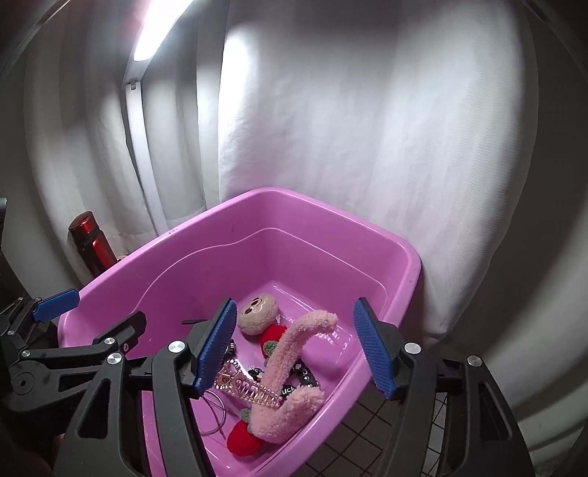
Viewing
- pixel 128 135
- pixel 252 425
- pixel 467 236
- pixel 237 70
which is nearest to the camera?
pixel 467 236

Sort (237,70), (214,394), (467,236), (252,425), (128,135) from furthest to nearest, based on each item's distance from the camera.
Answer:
1. (128,135)
2. (214,394)
3. (237,70)
4. (252,425)
5. (467,236)

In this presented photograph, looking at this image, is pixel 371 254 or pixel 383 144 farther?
pixel 371 254

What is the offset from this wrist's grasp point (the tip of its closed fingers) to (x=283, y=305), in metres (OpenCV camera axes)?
(-0.022, 0.060, 0.261)

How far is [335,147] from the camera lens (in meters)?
0.267

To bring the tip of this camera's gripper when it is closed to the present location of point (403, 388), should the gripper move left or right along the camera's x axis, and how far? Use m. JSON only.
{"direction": "right", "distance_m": 0.037}

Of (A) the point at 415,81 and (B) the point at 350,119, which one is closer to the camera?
(A) the point at 415,81

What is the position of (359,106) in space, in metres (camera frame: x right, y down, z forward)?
(0.075, -0.172, 0.220)

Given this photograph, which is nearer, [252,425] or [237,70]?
[252,425]

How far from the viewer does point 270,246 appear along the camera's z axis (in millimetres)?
374

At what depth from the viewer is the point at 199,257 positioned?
0.930 feet

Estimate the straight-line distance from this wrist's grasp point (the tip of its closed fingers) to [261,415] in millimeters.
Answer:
154

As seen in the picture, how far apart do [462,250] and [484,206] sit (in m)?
0.044

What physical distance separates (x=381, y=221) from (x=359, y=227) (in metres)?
0.033

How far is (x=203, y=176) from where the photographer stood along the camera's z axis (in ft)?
1.372

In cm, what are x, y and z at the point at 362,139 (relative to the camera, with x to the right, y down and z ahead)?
(8.2, -13.6, 24.2)

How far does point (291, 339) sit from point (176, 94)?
0.475m

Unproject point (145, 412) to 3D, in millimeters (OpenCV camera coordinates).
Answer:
(-226, 243, 216)

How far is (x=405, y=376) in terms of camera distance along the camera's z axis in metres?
0.066

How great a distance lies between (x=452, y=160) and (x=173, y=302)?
35.0cm

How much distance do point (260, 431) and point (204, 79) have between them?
0.481m

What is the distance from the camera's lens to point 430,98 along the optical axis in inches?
5.42

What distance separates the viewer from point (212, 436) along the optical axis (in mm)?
212

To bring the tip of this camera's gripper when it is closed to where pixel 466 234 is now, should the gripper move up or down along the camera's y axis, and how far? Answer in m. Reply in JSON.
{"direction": "up", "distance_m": 0.049}

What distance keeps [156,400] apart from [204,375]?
2.3cm

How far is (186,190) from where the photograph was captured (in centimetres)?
45.6

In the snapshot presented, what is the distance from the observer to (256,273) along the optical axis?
39.0 cm
